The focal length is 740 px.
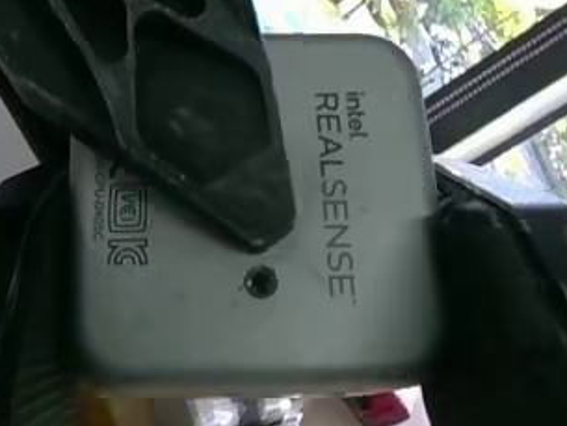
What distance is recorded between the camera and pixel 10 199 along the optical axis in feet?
0.259

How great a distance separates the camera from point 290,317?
83mm

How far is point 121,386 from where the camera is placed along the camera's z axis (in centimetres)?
8.2

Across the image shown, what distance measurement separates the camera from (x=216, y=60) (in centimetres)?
7.9

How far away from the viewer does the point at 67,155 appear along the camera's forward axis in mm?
88

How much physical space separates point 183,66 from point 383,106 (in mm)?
27

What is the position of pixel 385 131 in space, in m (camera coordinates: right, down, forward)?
(0.012, -0.010, 0.091)

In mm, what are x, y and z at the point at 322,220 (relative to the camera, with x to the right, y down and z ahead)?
(4, 1, 86)

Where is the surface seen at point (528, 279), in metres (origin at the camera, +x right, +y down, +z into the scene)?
(0.022, 0.006, 0.071)

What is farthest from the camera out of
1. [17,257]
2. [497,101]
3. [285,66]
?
[497,101]

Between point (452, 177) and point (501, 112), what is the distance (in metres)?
0.821

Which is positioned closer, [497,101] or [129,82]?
[129,82]

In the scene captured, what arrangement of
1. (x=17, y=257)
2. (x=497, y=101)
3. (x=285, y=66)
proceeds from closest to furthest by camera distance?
(x=17, y=257), (x=285, y=66), (x=497, y=101)

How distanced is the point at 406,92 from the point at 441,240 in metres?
0.019

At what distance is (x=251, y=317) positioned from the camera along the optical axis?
0.083m

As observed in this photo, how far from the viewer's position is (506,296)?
7.5cm

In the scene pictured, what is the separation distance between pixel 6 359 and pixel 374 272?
42 mm

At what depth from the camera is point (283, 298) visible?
0.273 feet

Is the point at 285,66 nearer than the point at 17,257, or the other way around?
the point at 17,257

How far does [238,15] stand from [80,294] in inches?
1.38

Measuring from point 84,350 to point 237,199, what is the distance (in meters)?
0.023

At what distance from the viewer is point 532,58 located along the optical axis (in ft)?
2.766

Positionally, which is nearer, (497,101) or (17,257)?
(17,257)
